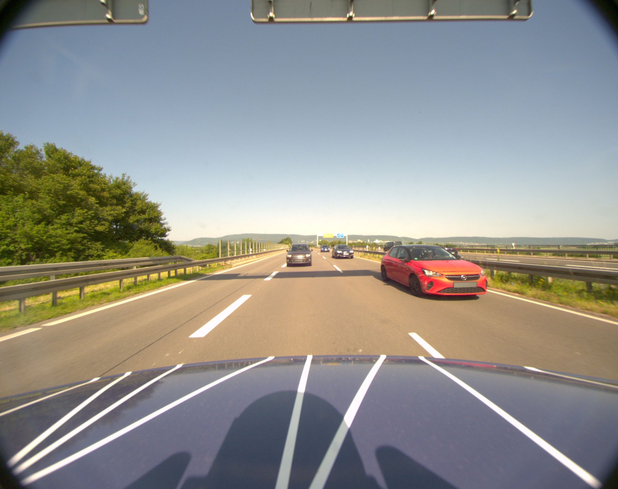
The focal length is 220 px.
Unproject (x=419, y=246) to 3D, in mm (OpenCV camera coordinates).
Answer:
(21666, -155, 42808)

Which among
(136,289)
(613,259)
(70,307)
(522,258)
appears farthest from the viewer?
(522,258)

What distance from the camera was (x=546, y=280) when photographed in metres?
5.84

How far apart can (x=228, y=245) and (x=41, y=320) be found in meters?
16.1

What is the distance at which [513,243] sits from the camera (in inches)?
864

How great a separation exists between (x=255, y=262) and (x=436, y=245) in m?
31.4

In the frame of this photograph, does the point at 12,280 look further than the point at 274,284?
No

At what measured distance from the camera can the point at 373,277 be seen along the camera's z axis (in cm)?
1040

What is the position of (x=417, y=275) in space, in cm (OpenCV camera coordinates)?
(362, 98, 731)

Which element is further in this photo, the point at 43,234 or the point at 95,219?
the point at 95,219

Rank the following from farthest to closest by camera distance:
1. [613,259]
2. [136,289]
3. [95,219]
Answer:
1. [613,259]
2. [95,219]
3. [136,289]

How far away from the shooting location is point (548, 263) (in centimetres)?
1582

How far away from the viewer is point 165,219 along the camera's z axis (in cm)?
2292

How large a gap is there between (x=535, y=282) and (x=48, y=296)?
13283 mm

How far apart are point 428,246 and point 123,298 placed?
141 feet

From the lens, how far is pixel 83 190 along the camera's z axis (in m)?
14.6

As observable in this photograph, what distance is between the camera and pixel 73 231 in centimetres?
1225

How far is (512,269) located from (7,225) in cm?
2008

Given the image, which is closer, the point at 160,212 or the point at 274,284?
the point at 274,284

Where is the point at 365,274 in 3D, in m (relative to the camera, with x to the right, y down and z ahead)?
(2.89, 1.42, 11.36)

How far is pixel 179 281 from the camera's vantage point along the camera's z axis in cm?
1044

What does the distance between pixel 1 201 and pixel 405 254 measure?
21905mm

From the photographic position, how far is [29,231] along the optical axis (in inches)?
400
